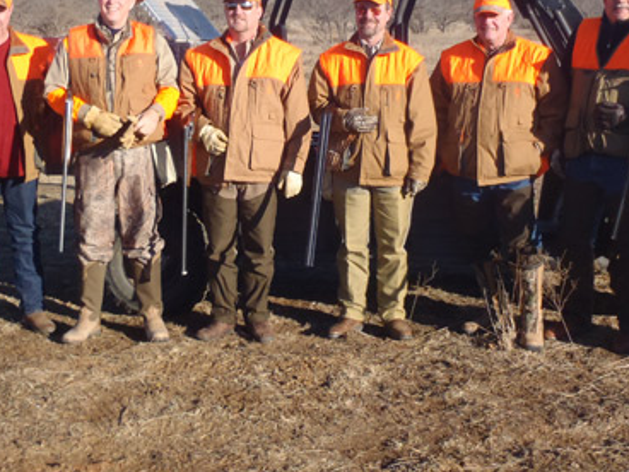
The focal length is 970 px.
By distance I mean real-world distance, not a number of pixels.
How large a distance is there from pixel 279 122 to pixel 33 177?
4.40ft

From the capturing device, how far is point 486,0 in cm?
468

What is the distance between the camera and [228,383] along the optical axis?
15.1 feet

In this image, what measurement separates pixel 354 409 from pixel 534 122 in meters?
1.70

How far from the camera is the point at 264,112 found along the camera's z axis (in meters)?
4.81

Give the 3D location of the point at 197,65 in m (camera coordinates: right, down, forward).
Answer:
(-0.59, -0.86, 4.87)

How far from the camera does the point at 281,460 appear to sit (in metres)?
3.82

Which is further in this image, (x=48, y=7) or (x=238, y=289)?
(x=48, y=7)

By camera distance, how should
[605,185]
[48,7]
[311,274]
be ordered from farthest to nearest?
[48,7], [311,274], [605,185]

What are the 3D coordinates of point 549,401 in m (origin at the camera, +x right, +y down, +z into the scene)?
(1.05, 0.73, 4.38)

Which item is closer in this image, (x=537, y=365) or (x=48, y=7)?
(x=537, y=365)

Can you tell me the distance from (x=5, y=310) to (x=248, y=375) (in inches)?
71.7

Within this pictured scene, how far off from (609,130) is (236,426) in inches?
87.4

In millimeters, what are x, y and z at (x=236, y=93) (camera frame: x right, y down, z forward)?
(-388, -711, 4789)

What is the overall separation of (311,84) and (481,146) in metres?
0.92

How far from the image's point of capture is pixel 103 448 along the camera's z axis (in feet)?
13.0

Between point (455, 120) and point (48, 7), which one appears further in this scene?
point (48, 7)

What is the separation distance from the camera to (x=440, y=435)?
4.04m

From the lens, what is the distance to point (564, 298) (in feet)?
17.1

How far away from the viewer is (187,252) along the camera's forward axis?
5.46m

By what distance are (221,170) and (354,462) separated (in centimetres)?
172

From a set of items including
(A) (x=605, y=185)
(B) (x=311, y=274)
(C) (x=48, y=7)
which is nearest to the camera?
(A) (x=605, y=185)

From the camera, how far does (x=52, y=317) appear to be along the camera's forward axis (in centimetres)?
563
